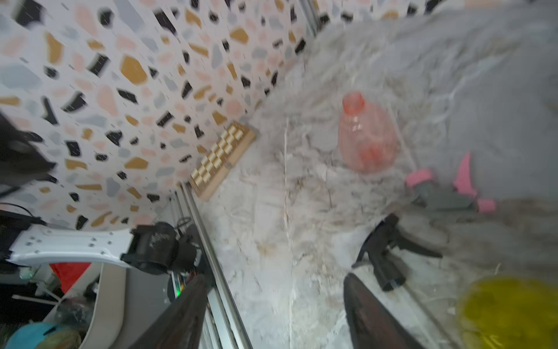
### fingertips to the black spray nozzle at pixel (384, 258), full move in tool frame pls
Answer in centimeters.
14.4 centimeters to the right; 12.3 centimeters down; 12.4 centimeters forward.

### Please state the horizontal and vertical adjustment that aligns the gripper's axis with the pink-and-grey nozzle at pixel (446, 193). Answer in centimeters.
22.3 centimeters to the right; 4.9 centimeters down.

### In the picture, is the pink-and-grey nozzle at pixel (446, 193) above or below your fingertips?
Above.

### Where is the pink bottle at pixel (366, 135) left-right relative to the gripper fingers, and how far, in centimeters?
13.4 centimeters to the right.

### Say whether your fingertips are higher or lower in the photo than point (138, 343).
Higher.

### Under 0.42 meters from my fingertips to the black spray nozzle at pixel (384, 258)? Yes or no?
Yes.

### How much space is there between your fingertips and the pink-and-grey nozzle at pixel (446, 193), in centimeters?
27.7 centimeters.

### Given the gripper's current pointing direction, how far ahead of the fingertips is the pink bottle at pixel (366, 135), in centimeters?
22.1 centimeters.

